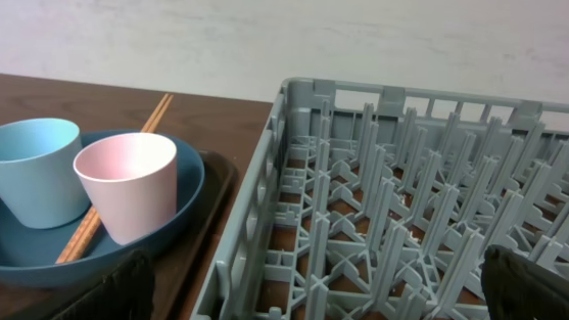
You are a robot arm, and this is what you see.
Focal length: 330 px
Prompt: To get the pink cup at (126, 166) out of the picture by the longest sideways route, do I slide it left or right?
Response: Right

Prompt: In standard pixel coordinates, does the light blue cup at (33, 145) have a larger x-coordinate than the pink cup at (126, 166)?
Response: No

Prompt: Does the blue plate at (24, 248) appear somewhere other than left of the photo's centre?
Response: No

Prompt: To push the blue plate at (24, 248) aside, should the gripper travel along the left or right part of the frame?
Response: Left

